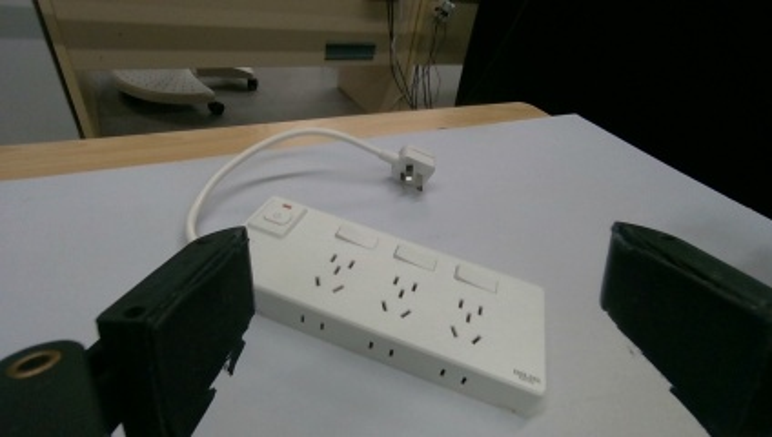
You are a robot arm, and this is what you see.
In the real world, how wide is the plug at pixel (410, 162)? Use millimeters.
36 mm, roughly.
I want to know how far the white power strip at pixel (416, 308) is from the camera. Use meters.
Its depth is about 0.242 m.
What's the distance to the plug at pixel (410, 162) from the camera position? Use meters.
Close to 0.368 m.
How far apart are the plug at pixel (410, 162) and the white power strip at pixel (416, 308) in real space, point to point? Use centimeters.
Around 16.5 cm, point to point.
